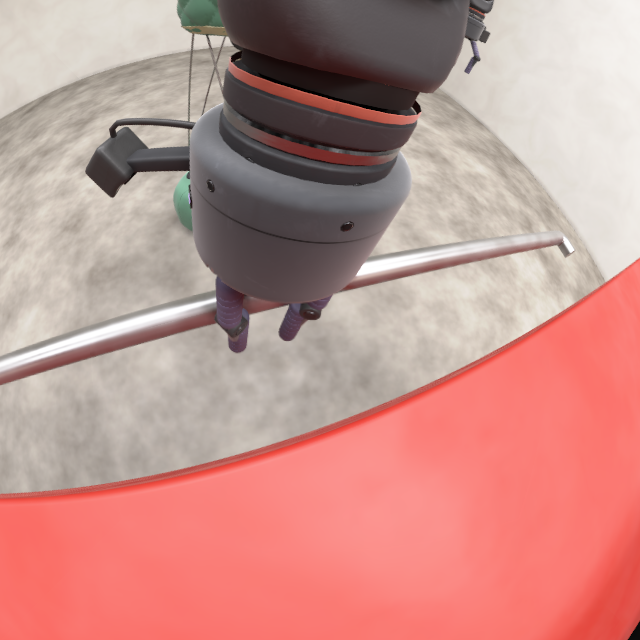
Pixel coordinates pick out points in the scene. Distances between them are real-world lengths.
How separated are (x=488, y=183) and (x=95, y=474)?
2.60m

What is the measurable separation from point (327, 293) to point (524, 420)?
0.09 metres

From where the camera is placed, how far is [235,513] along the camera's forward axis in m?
0.04

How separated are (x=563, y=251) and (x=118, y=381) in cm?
114.8

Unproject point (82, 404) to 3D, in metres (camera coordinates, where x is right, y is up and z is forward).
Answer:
(-0.783, -0.279, 0.717)

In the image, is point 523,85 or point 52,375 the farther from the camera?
point 523,85

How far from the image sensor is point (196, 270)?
994mm

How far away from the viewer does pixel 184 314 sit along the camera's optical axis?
170 millimetres

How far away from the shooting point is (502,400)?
6.2 cm

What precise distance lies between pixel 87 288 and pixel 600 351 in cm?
129.2

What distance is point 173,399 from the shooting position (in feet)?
2.62

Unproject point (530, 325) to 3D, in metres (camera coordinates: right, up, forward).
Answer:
(1.043, -0.027, 1.196)

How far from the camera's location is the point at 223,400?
831mm

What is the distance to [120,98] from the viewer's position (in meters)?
1.50

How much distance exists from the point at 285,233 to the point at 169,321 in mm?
123

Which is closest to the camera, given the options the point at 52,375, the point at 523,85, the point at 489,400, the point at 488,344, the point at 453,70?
the point at 489,400

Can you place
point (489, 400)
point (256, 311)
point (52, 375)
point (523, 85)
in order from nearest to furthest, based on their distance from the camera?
point (489, 400), point (256, 311), point (52, 375), point (523, 85)

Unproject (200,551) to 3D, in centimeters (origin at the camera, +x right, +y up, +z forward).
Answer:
(-2.2, -4.2, 3.8)

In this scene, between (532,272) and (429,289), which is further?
(532,272)

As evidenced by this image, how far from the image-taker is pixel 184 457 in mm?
736

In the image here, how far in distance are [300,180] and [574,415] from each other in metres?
0.11

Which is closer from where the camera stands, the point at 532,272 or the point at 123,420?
the point at 123,420

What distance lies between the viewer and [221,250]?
9.5 centimetres
